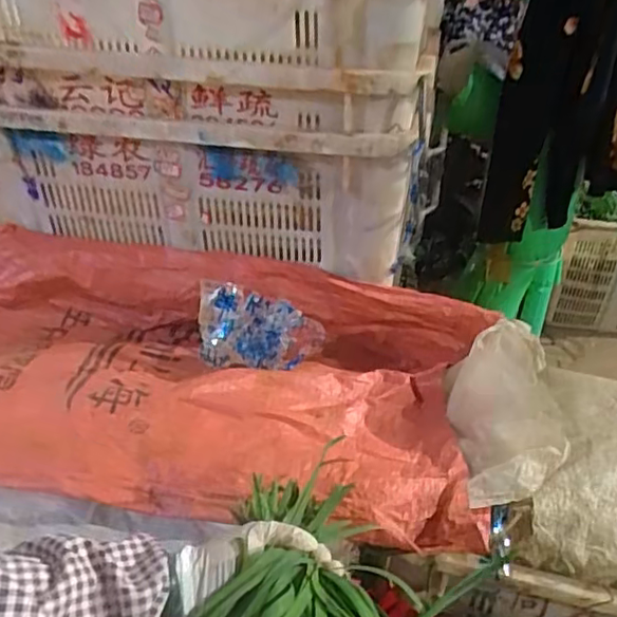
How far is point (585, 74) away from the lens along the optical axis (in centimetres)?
104.7

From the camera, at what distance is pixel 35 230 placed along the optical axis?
1038 millimetres

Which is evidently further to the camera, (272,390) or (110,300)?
(110,300)

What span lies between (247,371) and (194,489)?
0.21 m

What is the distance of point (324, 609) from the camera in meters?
0.45

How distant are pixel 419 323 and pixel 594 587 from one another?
1.489 feet

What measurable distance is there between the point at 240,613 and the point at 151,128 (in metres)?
0.66

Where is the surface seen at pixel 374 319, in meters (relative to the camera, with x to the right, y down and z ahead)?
(0.104, 0.019, 0.999)

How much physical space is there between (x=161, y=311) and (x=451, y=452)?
48.3 centimetres

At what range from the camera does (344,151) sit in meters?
0.88

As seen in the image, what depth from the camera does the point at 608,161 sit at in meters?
1.13

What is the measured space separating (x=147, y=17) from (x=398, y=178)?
0.36 metres

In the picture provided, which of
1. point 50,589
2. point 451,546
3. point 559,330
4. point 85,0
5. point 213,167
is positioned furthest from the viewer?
point 559,330

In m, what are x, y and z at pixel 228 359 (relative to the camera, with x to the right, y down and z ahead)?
(-0.099, 0.068, 0.835)

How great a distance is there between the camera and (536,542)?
2.258ft

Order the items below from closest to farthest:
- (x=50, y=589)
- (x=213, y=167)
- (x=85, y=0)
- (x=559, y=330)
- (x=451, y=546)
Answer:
(x=50, y=589), (x=451, y=546), (x=85, y=0), (x=213, y=167), (x=559, y=330)

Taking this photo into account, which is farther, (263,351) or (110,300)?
(110,300)

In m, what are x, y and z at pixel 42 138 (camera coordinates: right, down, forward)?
(-0.348, -0.219, 0.935)

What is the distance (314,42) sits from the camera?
83.6 cm

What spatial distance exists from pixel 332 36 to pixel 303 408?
456 mm

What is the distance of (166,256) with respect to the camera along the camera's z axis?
0.98 metres

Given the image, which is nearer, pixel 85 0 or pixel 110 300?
pixel 85 0

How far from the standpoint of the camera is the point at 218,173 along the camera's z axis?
928mm
